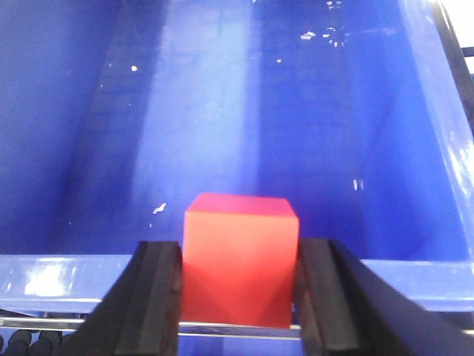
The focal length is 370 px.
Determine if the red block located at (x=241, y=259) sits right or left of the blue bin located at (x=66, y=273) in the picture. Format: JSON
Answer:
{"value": "right"}
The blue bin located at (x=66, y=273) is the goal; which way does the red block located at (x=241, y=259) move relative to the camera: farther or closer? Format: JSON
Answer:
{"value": "farther"}
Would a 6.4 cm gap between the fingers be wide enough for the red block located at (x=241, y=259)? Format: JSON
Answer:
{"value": true}
